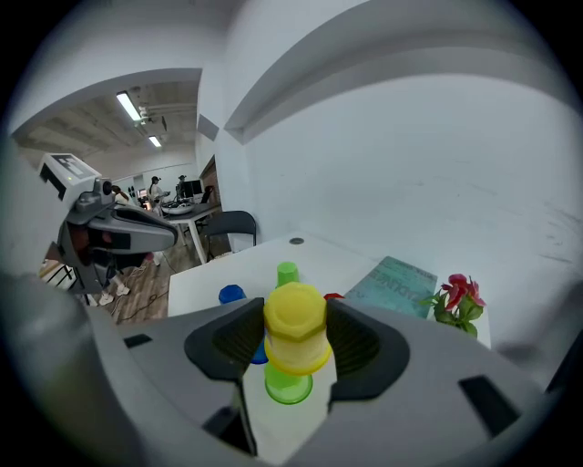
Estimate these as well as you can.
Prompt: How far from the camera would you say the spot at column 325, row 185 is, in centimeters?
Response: Somewhere near 51.7 cm.

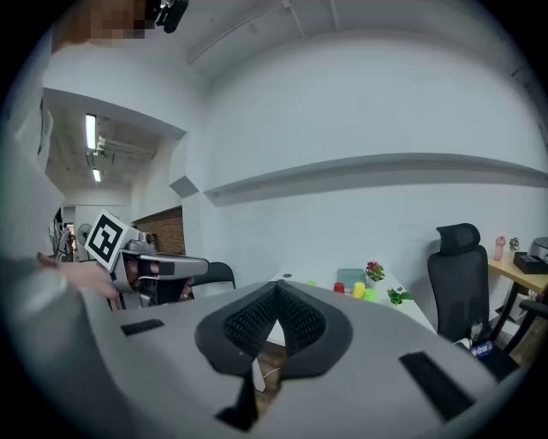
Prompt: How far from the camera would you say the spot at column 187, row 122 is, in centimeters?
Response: Somewhere near 95.8 cm.

